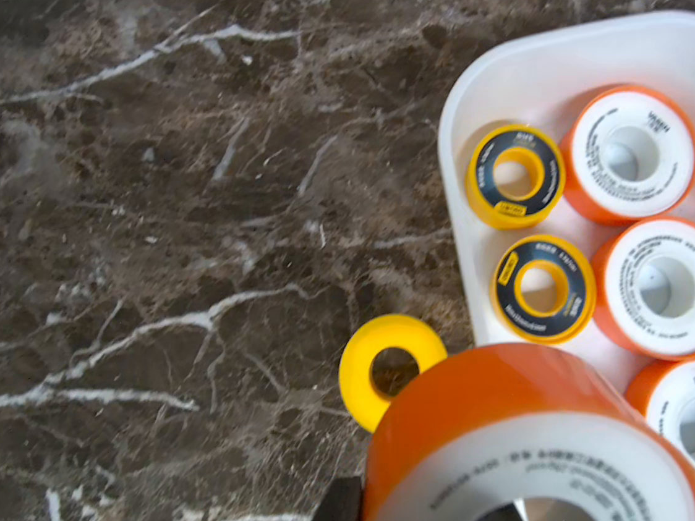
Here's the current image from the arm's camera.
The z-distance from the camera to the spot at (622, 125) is 21.0 centimeters.
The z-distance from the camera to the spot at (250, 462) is 24.7 centimeters.
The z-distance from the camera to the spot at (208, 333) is 26.1 centimeters.
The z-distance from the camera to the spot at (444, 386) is 8.3 centimeters.
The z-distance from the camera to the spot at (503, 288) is 21.5 centimeters.
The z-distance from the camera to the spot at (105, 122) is 29.0 centimeters.
